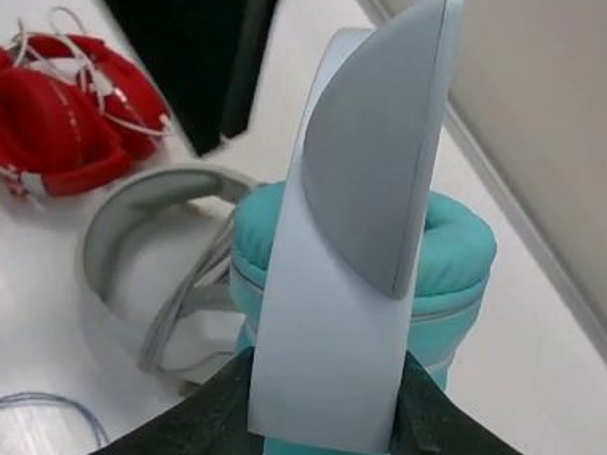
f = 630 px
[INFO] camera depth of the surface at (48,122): 47.8 cm
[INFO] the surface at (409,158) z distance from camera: 10.4 cm
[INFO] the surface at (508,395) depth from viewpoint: 57.8 cm
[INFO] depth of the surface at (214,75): 25.0 cm
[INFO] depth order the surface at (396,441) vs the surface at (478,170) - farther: The surface at (478,170)
